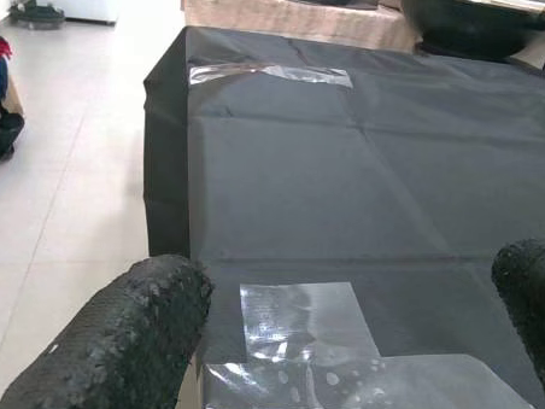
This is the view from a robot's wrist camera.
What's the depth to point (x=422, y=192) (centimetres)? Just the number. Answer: 33.8
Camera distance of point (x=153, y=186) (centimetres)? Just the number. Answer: 88.3
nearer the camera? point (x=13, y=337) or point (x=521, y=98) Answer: point (x=521, y=98)
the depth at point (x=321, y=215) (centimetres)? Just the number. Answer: 29.6
